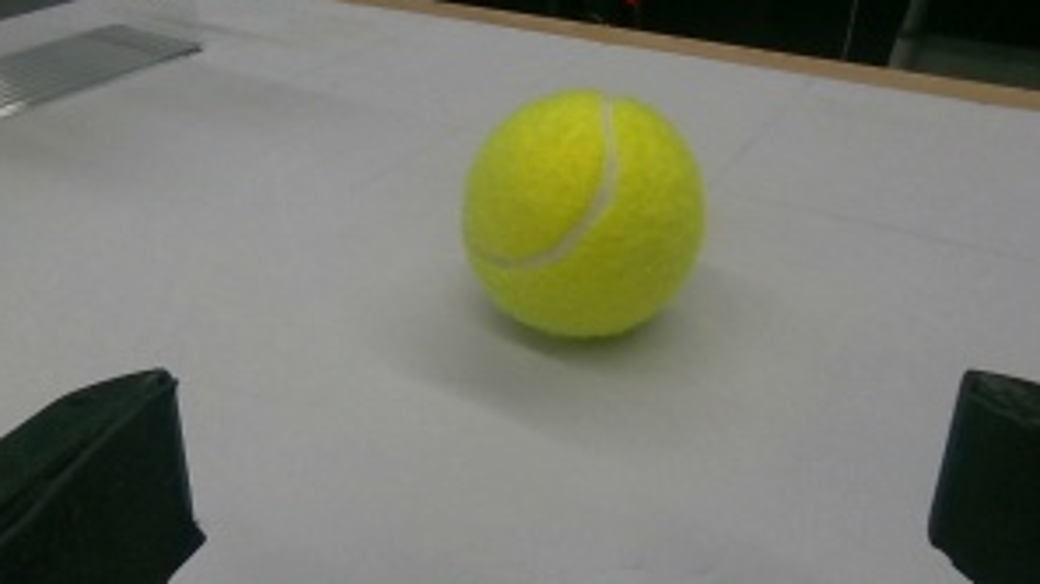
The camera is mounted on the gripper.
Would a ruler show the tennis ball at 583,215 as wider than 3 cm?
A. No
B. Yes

B

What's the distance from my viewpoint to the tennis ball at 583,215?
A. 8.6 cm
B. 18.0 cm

B

